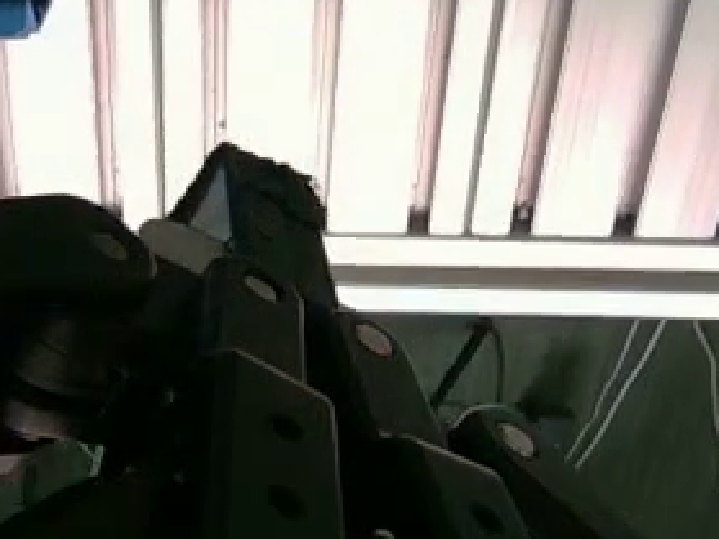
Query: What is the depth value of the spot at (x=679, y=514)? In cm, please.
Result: 169.5
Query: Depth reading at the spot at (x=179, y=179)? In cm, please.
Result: 38.9
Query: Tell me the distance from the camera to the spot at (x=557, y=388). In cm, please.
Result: 154.2
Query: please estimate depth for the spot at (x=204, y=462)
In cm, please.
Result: 8.5
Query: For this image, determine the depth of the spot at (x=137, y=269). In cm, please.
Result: 11.0
